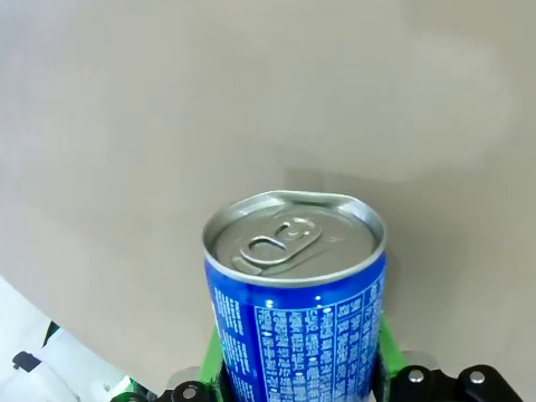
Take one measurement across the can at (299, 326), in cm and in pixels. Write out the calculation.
Actual size ≈ 4.7 cm
Edges: (216, 331), (379, 323)
Size in the image = sqrt((379 - 216)^2 + (331 - 323)^2) = 163 px
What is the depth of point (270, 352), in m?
0.103
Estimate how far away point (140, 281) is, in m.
0.234
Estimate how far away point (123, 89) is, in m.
0.173
